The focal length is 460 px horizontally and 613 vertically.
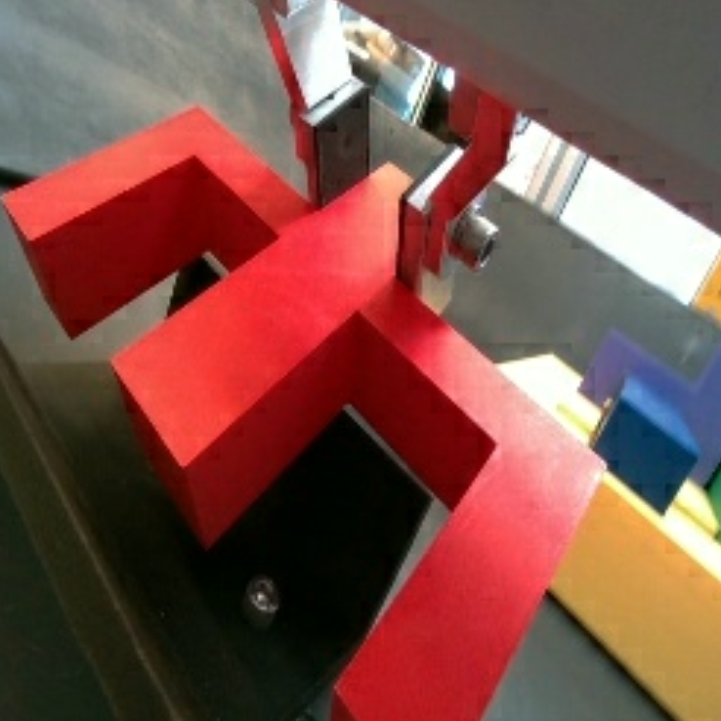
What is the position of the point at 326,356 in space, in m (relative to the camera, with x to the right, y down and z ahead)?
(-0.009, -0.001, 0.116)

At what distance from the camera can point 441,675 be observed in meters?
0.078

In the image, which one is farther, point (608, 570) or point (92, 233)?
point (608, 570)

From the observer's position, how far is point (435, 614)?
0.274 feet

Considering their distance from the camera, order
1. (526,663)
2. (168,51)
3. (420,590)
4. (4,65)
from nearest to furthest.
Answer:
(420,590) < (526,663) < (4,65) < (168,51)

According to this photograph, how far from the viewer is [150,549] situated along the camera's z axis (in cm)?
12.3

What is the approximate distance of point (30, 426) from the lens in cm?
9.0

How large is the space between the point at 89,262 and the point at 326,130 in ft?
0.257

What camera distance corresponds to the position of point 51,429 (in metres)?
0.132

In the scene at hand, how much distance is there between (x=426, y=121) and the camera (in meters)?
2.716

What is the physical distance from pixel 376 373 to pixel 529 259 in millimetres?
448

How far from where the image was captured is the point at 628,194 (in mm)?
921

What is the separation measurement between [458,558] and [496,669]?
1.6cm

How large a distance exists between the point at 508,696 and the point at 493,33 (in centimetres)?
16.2

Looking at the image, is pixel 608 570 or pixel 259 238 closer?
pixel 259 238

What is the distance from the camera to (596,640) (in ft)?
0.720

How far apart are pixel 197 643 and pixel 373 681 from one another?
0.181ft

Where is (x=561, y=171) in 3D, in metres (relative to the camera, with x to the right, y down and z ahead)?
(0.250, -0.177, 0.572)

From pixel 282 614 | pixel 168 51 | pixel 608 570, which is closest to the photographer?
pixel 282 614

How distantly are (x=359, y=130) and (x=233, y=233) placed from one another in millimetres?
47

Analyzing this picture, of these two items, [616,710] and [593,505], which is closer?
[616,710]

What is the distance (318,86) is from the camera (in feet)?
0.426

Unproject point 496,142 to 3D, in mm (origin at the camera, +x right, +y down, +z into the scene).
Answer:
(28, -34, 96)
